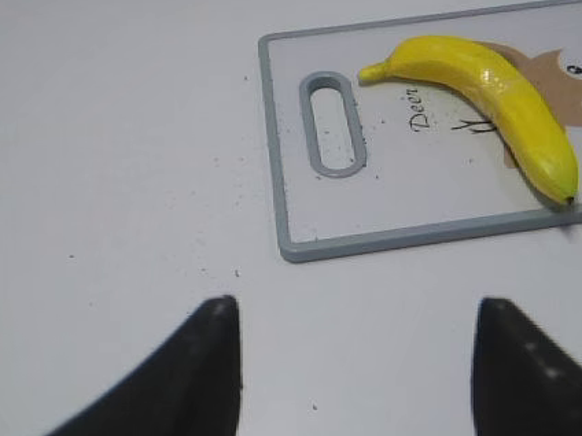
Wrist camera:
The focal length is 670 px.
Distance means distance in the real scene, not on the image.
straight-line distance the point at column 317, row 379 to the point at column 92, row 240 = 7.0 in.
depth order the point at column 317, row 379 vs the point at column 243, row 162 - farther = The point at column 243, row 162.
the point at column 228, row 119 depth from viewpoint = 20.3 in.
closest between the point at column 84, row 88 and the point at column 92, row 240 = The point at column 92, row 240.
